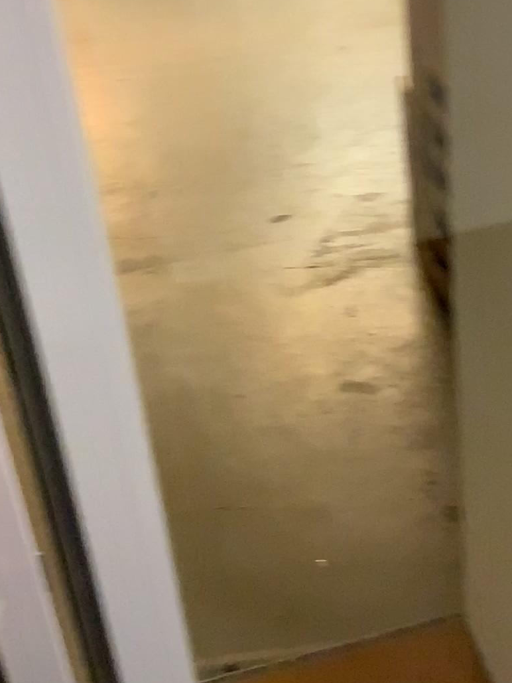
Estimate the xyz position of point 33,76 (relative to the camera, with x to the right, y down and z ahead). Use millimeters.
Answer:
(-139, -165, 655)

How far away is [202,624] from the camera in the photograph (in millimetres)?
2466

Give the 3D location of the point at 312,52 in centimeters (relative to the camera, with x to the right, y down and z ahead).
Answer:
(16, -81, 290)

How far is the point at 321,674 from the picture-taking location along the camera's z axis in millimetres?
2225

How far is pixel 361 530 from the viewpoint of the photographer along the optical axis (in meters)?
2.67

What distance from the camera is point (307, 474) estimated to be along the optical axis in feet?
9.34

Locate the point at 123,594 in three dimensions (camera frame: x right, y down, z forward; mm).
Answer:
(-104, 197, 867)

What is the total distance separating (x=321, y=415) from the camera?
3.04 meters

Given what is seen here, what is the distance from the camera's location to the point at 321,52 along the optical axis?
2.90 meters

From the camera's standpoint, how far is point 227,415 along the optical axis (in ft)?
10.3

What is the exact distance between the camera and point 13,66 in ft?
2.14

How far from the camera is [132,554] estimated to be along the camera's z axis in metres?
0.86
